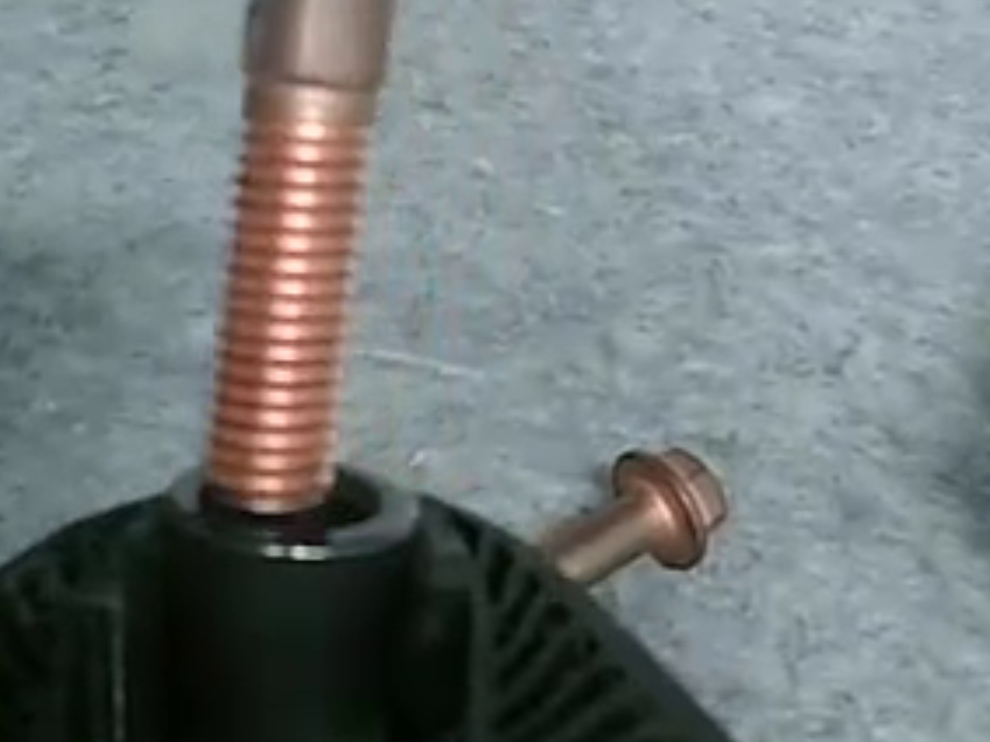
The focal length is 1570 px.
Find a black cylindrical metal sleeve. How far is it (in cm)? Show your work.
Position in the image: (274, 614)
Opposite edges: (157, 731), (388, 740)
Span in pixels = √((388 − 157)² + (740 − 731)²) = 231 px
Actual span ≈ 1.7 cm
Depth = focal length × actual span ÷ span in pixels = 1570 × 1.7 ÷ 231 = 11.6 cm
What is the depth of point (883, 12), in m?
0.40
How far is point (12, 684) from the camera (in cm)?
9.9
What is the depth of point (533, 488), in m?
0.27
